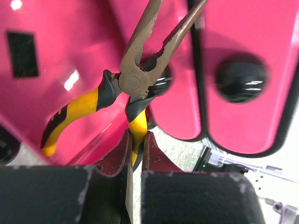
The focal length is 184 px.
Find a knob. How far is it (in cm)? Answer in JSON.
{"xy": [240, 79], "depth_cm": 9.9}
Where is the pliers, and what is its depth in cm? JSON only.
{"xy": [133, 83], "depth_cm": 10.8}
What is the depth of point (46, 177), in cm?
3.3
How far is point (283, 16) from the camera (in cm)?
8.6
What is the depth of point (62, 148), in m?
0.17
